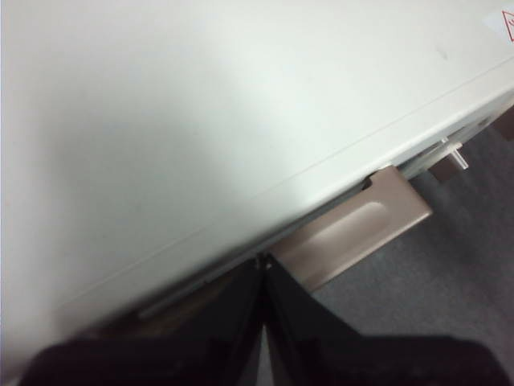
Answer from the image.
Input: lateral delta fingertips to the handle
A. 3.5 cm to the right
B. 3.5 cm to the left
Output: A. 3.5 cm to the right
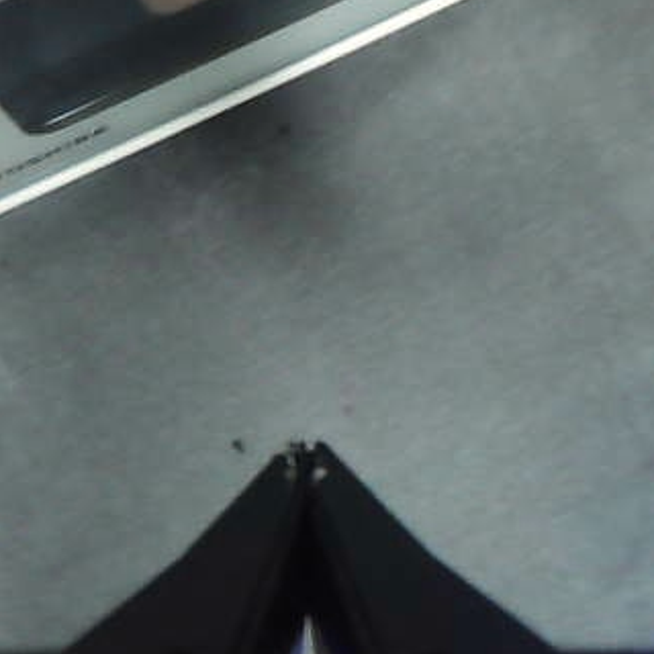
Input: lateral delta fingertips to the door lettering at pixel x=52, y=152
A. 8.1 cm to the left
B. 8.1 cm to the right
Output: A. 8.1 cm to the left
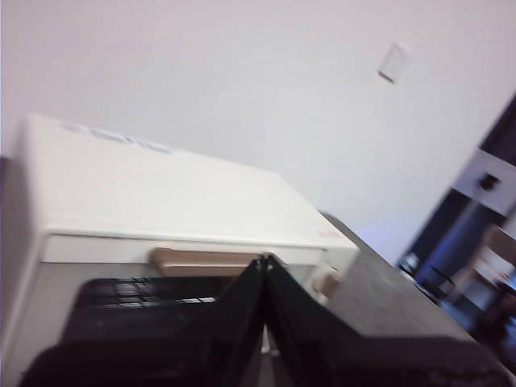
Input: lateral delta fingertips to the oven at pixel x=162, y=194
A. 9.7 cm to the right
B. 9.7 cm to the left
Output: B. 9.7 cm to the left
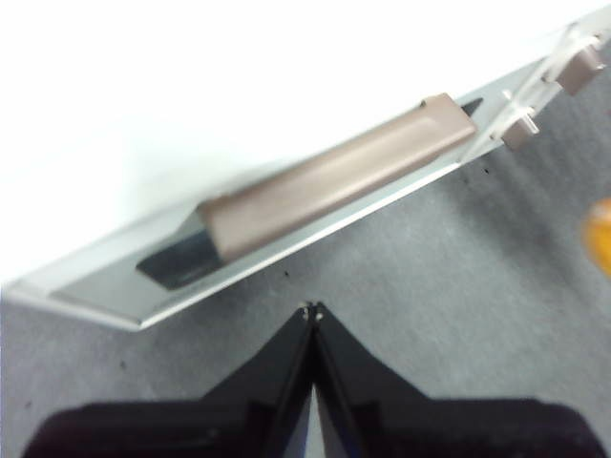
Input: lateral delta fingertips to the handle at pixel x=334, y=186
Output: 0.9 cm to the right
